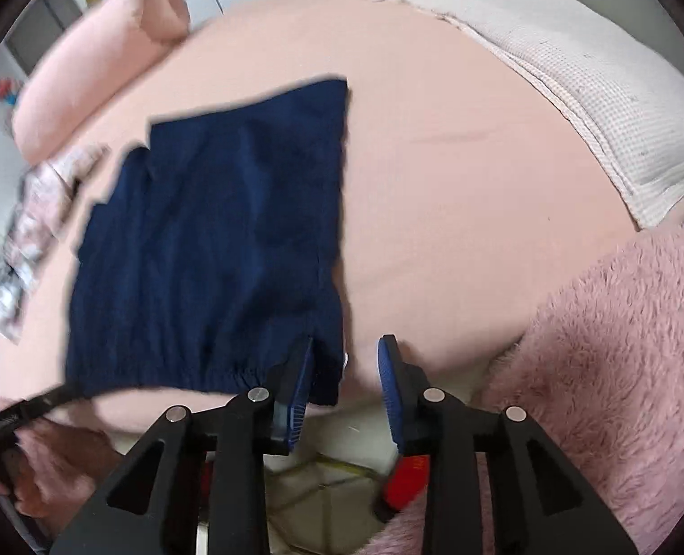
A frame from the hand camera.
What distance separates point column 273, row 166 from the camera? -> 179 mm.
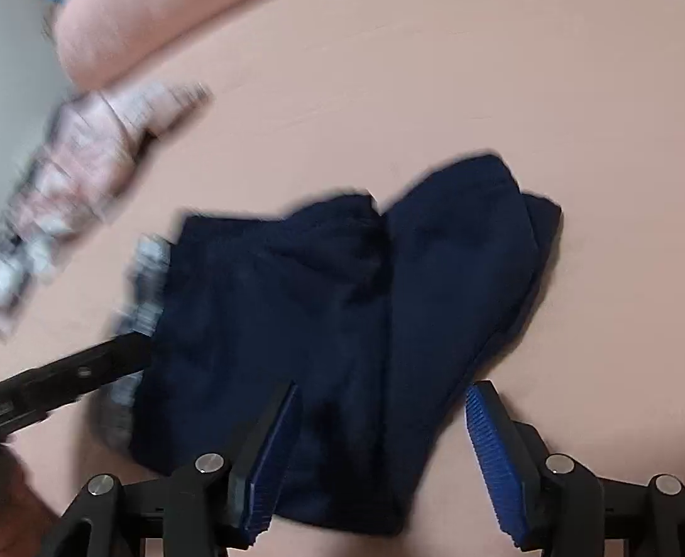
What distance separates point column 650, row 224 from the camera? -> 136 mm.
